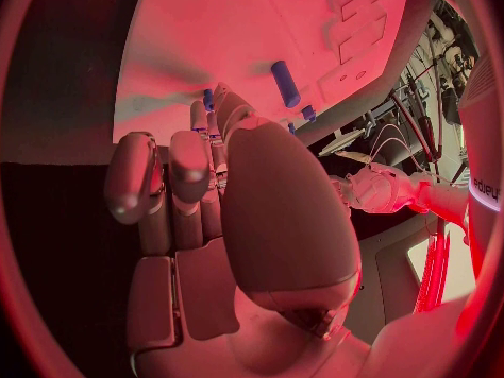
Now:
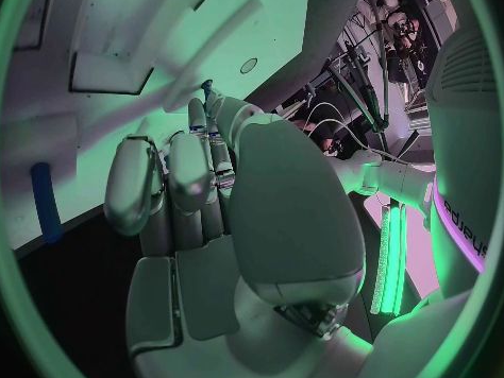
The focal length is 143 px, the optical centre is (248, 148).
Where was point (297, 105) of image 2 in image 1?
[355, 133]
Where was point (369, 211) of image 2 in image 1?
[411, 261]
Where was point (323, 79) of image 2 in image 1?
[385, 109]
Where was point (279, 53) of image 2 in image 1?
[371, 73]
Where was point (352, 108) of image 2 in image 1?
[409, 144]
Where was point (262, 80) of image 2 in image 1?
[357, 89]
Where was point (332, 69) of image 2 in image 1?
[395, 97]
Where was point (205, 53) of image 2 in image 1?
[353, 60]
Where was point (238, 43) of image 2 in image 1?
[364, 60]
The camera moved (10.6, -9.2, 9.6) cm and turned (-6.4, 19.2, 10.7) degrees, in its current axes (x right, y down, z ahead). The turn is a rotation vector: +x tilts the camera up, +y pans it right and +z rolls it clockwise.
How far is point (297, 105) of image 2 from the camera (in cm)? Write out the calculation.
In image 1: (355, 133)
Lens distortion: too large to triangulate
Estimated depth ≈ 144.9 cm
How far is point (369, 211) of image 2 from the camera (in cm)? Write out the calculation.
In image 1: (411, 261)
Lens distortion: too large to triangulate
Estimated depth ≈ 169.0 cm
